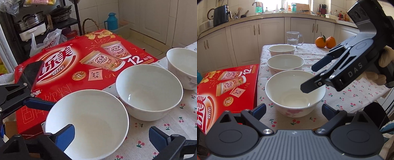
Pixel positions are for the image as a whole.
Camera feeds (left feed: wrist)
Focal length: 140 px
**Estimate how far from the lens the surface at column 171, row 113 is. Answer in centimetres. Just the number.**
21.6

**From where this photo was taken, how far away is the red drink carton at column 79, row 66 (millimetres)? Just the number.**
404

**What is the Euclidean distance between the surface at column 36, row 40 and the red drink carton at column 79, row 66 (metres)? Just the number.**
0.794

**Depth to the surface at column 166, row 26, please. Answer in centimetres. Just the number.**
118.3

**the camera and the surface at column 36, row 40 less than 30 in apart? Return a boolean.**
false

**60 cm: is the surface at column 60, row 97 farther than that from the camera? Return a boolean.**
false

